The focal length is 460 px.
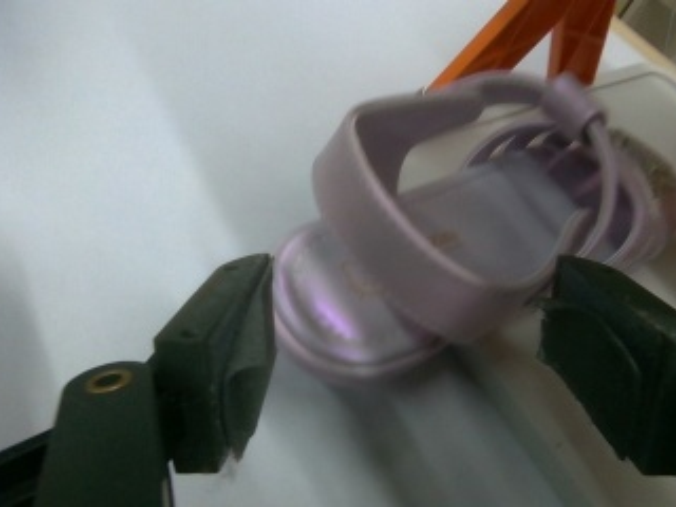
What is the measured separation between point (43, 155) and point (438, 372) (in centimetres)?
16.2

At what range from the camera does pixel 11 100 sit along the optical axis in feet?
0.607

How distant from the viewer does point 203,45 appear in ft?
0.737

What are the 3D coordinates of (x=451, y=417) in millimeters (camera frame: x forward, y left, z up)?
(147, -37, -54)

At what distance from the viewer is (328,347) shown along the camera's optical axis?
0.429ft

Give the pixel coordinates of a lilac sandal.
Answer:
(472, 241)

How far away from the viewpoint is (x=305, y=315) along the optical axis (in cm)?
13.7

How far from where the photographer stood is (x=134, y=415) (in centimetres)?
6.0

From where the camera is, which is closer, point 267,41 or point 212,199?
point 212,199

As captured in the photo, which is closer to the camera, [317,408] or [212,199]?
[317,408]

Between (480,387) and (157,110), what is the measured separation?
16.9cm

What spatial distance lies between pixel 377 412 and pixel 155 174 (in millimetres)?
120

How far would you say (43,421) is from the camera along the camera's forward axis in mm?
128

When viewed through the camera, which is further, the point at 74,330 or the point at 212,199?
the point at 212,199

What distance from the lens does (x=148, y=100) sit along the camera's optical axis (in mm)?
199

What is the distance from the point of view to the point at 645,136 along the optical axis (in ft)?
0.814

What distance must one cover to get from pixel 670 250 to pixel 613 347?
168mm

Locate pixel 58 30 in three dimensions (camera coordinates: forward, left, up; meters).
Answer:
(0.211, 0.124, 0.099)
